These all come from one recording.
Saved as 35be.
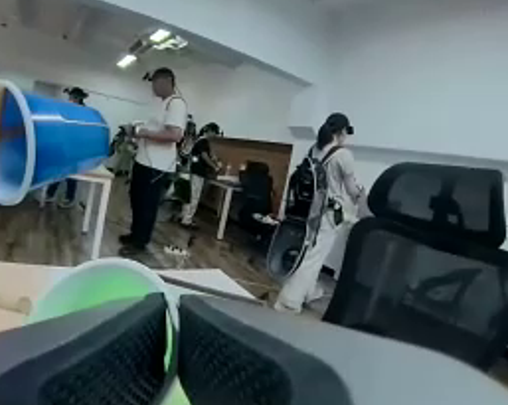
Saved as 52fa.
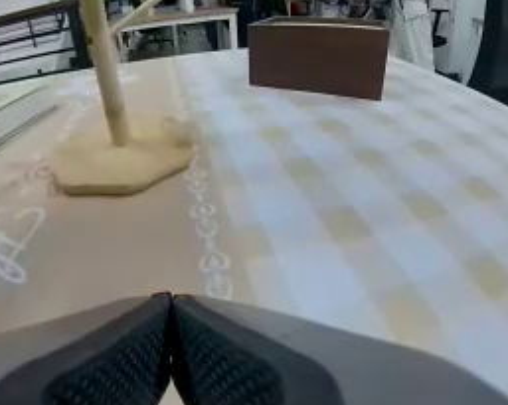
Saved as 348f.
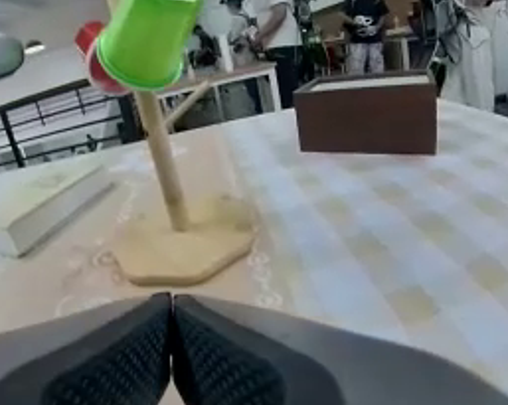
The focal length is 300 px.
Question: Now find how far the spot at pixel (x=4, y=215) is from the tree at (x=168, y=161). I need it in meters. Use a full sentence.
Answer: Measured in 3D, the distance from the tree at (x=168, y=161) to the spot at pixel (x=4, y=215) is 0.26m.

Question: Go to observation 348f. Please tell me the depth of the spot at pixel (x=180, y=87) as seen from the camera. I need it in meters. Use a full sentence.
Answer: Along the camera's viewing axis, the spot at pixel (x=180, y=87) is 2.35m out.

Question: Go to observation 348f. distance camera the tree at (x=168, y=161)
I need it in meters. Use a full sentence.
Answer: Looking through the camera, the tree at (x=168, y=161) is about 0.28m away.

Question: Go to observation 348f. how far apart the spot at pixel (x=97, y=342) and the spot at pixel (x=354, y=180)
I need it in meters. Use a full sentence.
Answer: A string stretched from the spot at pixel (x=97, y=342) to the spot at pixel (x=354, y=180) would measure 0.36m.

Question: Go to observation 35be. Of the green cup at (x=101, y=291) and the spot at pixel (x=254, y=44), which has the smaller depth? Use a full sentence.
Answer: Of the green cup at (x=101, y=291) and the spot at pixel (x=254, y=44), the shallower in depth is the green cup at (x=101, y=291).

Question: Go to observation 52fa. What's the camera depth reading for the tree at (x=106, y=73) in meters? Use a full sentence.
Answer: Looking through the camera, the tree at (x=106, y=73) is about 0.23m away.

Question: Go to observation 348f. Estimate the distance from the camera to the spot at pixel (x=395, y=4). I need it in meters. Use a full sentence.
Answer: The depth of the spot at pixel (x=395, y=4) is 3.56m.

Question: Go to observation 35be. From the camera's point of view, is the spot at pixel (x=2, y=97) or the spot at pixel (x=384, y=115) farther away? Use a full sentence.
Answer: As for the spot at pixel (x=384, y=115) and the spot at pixel (x=2, y=97), the farther away is the spot at pixel (x=384, y=115).

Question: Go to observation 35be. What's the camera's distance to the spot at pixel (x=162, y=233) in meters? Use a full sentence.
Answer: Looking through the camera, the spot at pixel (x=162, y=233) is about 3.62m away.

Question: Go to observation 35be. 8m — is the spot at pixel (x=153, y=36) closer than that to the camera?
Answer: Yep.

